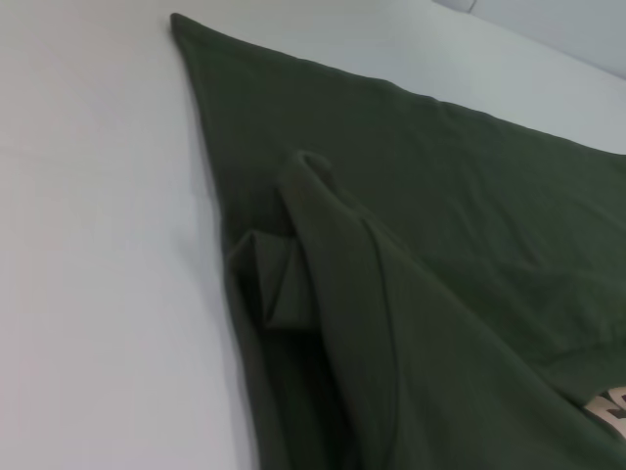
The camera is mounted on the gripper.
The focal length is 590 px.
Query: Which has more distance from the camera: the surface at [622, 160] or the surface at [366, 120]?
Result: The surface at [622, 160]
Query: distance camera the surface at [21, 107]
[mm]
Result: 299 millimetres
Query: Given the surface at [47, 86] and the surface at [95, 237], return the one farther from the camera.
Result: The surface at [47, 86]
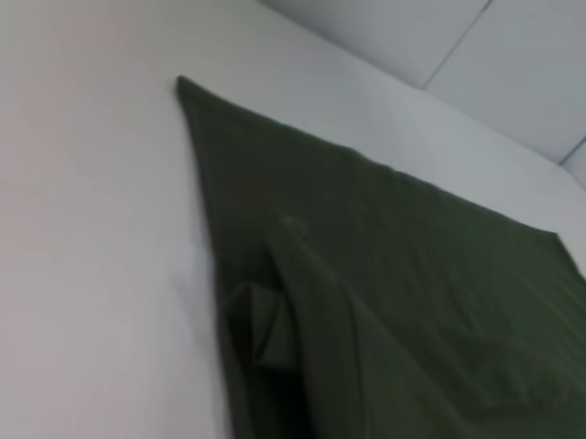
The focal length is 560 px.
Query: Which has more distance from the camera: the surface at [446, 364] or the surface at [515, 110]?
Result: The surface at [515, 110]
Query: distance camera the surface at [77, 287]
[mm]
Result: 261 millimetres
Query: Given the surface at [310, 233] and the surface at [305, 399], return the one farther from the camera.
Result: The surface at [310, 233]
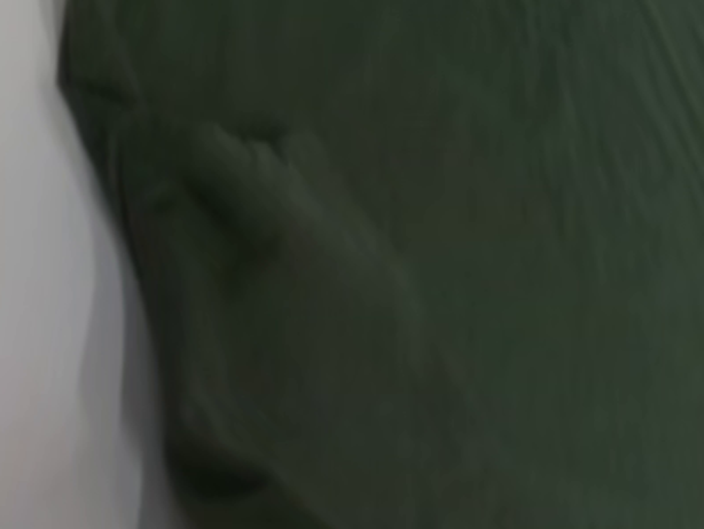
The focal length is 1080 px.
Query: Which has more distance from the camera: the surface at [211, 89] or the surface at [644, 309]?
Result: The surface at [644, 309]
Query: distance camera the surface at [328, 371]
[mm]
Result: 302 millimetres
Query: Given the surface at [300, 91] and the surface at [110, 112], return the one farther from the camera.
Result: The surface at [300, 91]
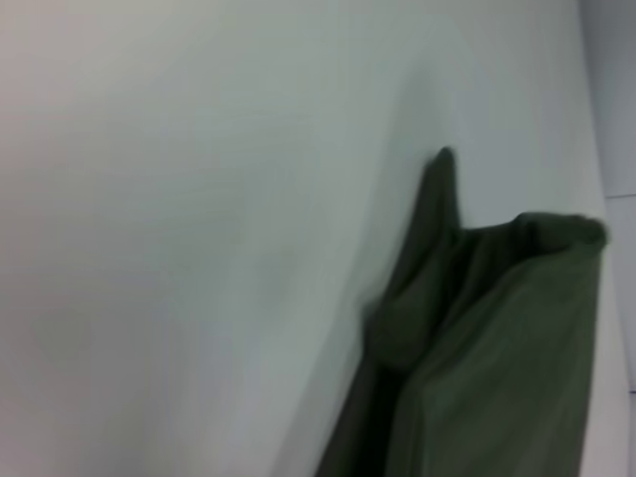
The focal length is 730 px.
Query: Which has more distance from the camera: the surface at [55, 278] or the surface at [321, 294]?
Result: The surface at [321, 294]
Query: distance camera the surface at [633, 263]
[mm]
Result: 1062 millimetres
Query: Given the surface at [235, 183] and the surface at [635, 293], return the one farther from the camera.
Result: The surface at [635, 293]
